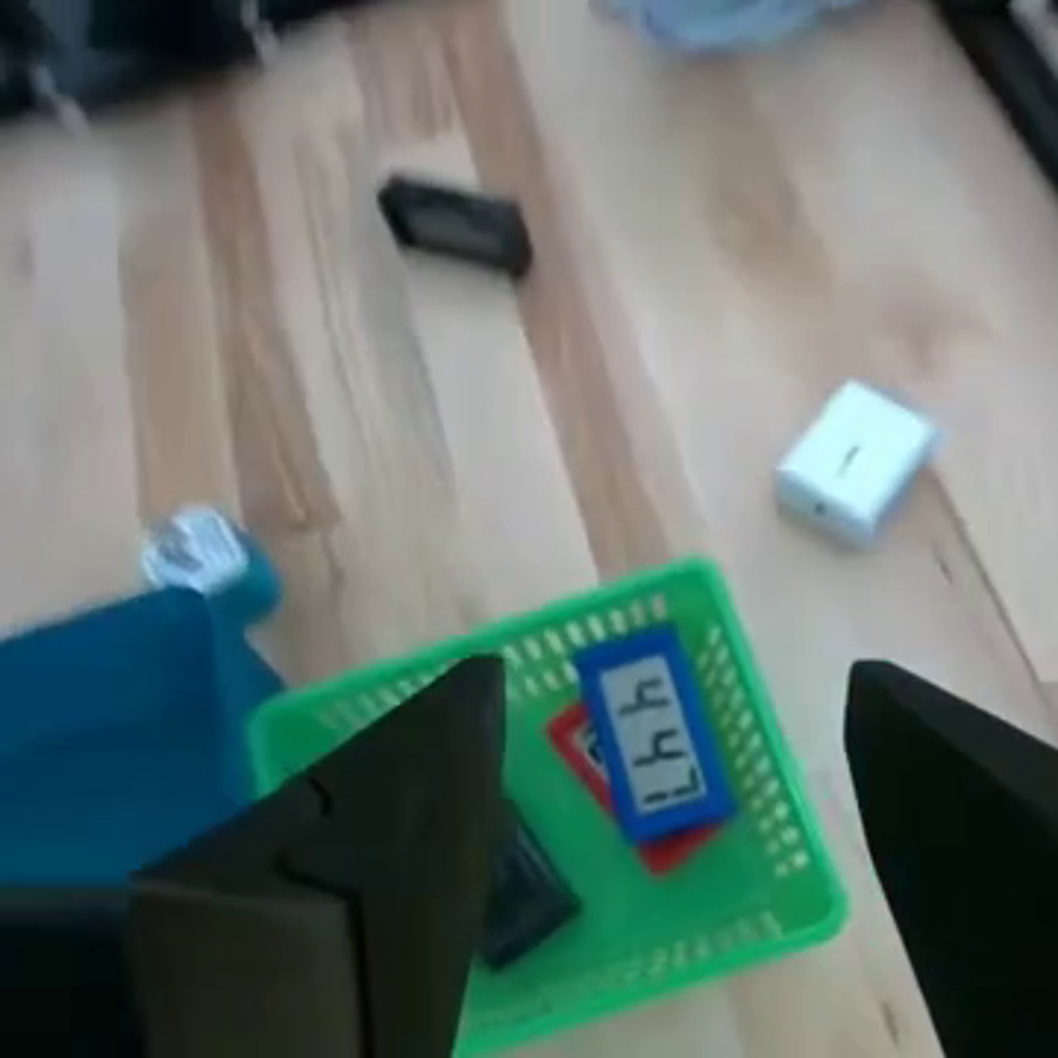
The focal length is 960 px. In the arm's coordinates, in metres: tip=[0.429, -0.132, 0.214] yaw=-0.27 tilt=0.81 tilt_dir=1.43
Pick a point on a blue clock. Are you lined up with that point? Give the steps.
Blue clock: pixel (668, 783)
Spot straight below the gripper: (714, 882)
Offset right in the image ≈ -0.013 m
Offset up in the image ≈ 0.027 m
Image right, in the arm's axes = (cos(yaw), sin(yaw)) = (cos(-0.27), sin(-0.27)) = (0.964, -0.267)
Image up, in the arm's axes = (-sin(yaw), cos(yaw)) = (0.267, 0.964)
Move = offset right · image right + offset up · image up = -0.013 · (0.964, -0.267) + 0.027 · (0.267, 0.964) = (-0.005, 0.029) m
Goal = tip + move = (0.429, -0.132) + (-0.005, 0.029) = (0.424, -0.103) m
Length of the move = √((-0.005)² + 0.029²) = 0.029 m
Lined up (within 0.02 m)? 0.029 ≥ 0.02, so no
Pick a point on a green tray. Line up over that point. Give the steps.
Green tray: pixel (668, 930)
Spot straight below the gripper: (714, 882)
Offset right in the image ≈ -0.016 m
Offset up in the image ≈ -0.015 m
Image right, in the arm's axes = (cos(yaw), sin(yaw)) = (cos(-0.27), sin(-0.27)) = (0.964, -0.267)
Image up, in the arm's axes = (-sin(yaw), cos(yaw)) = (0.267, 0.964)
Move = offset right · image right + offset up · image up = -0.016 · (0.964, -0.267) + (-0.015) · (0.267, 0.964) = (-0.019, -0.010) m
Goal = tip + move = (0.429, -0.132) + (-0.019, -0.010) = (0.410, -0.142) m
Length of the move = √((-0.019)² + (-0.010)²) = 0.021 m
Already lined up (within 0.02 m)? 0.021 ≥ 0.02, so no
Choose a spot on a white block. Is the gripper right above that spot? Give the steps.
White block: pixel (844, 471)
Spot straight below the gripper: (714, 882)
Offset right in the image ≈ 0.052 m
Offset up in the image ≈ 0.131 m
Image right, in the arm's axes = (cos(yaw), sin(yaw)) = (cos(-0.27), sin(-0.27)) = (0.964, -0.267)
Image up, in the arm's axes = (-sin(yaw), cos(yaw)) = (0.267, 0.964)
Move = offset right · image right + offset up · image up = 0.052 · (0.964, -0.267) + 0.131 · (0.267, 0.964) = (0.085, 0.112) m
Goal = tip + move = (0.429, -0.132) + (0.085, 0.112) = (0.514, -0.020) m
Length of the move = √(0.085² + 0.112²) = 0.141 m
Lined up (within 0.02 m)? 0.141 ≥ 0.02, so no
